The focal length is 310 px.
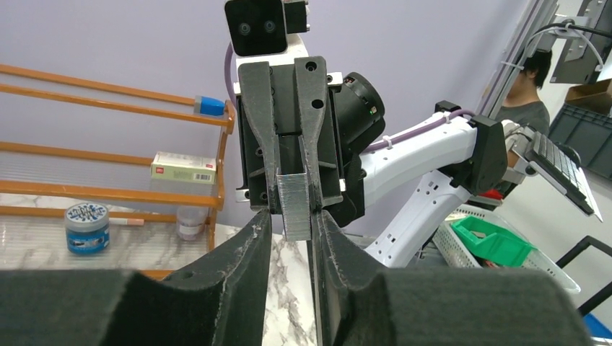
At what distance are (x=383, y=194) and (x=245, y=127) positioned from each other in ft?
0.707

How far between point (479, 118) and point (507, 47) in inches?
14.32

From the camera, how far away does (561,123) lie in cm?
227.8

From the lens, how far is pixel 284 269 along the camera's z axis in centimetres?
67.6

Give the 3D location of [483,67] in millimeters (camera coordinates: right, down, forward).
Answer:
(380, -238, 675)

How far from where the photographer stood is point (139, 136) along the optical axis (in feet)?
2.112

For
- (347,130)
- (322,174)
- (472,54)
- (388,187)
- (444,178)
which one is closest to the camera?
(322,174)

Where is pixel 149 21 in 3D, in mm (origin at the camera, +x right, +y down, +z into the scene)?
(-303, -295, 589)

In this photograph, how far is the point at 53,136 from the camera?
24.31 inches

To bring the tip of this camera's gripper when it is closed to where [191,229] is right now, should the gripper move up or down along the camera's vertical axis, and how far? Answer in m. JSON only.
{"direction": "down", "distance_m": 0.090}

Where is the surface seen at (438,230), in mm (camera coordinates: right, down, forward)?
(367, 152, 882)

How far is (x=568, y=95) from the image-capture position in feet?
7.509

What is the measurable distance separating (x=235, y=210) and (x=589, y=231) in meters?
2.330

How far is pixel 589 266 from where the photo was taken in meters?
1.953

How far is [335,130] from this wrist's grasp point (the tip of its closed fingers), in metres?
0.104

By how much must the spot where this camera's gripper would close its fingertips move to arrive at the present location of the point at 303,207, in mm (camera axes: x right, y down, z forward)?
(5, -5, -8)

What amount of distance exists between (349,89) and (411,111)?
44.4cm

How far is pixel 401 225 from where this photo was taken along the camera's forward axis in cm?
49.7

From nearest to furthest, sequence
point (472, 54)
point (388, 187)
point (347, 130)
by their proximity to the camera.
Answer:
point (347, 130), point (388, 187), point (472, 54)

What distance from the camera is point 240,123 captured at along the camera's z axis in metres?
0.229

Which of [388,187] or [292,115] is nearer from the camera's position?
[292,115]

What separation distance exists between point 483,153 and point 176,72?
0.579 meters

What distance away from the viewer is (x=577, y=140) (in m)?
2.131

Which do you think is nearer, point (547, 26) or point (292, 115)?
point (292, 115)

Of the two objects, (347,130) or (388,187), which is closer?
(347,130)

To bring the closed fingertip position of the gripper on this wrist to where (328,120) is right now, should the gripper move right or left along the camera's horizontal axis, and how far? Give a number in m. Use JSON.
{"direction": "right", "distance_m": 0.021}

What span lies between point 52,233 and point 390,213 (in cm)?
75.9
